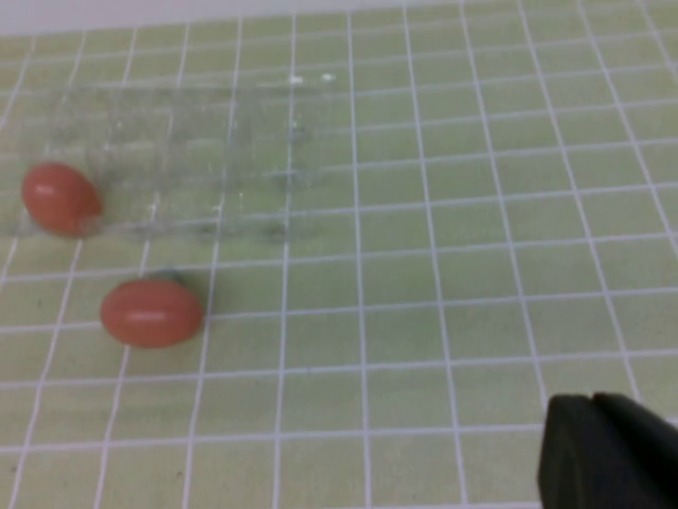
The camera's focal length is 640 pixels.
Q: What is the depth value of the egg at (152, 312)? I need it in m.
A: Its depth is about 0.361 meters.
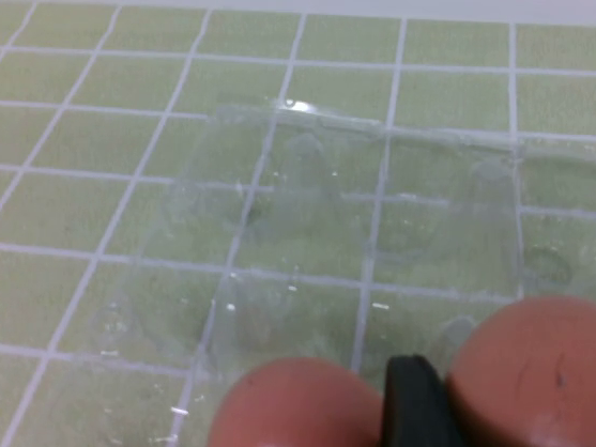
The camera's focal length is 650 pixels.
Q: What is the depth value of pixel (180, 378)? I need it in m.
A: Its depth is about 0.200 meters.
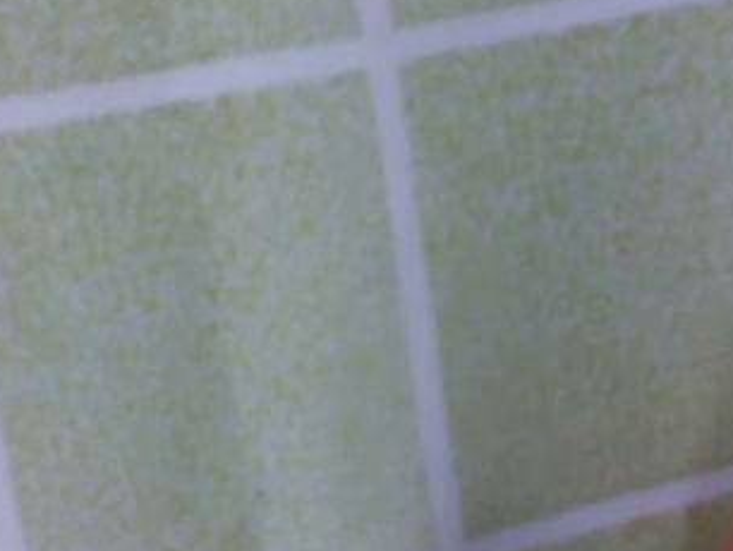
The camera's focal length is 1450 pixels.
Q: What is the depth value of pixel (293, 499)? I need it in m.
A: Its depth is about 0.136 meters.
